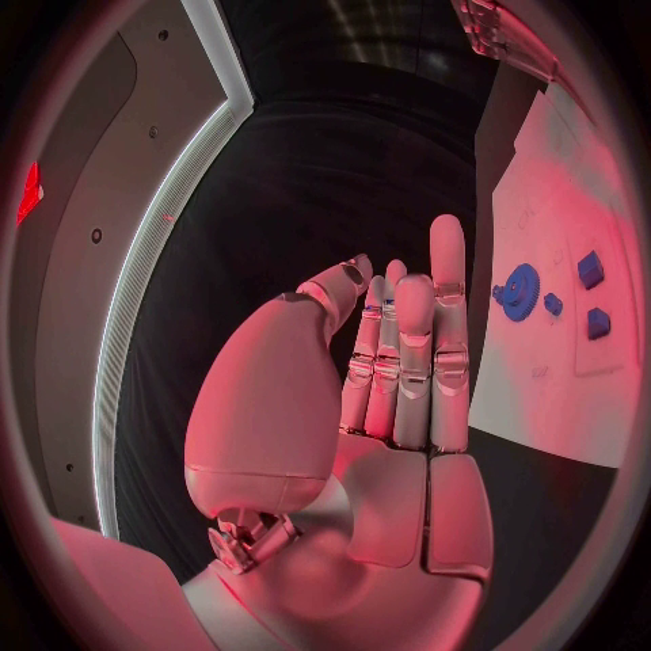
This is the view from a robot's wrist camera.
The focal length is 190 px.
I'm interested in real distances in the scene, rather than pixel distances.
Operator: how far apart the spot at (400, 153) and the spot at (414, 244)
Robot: The distance is about 41.5 centimeters.
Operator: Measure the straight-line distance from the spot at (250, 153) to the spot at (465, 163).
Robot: That's roughly 120.6 centimeters.
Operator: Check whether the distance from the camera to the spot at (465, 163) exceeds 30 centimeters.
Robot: yes
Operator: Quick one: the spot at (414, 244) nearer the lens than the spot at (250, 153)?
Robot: yes
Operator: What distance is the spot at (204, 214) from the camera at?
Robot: Depth: 88.0 centimeters.
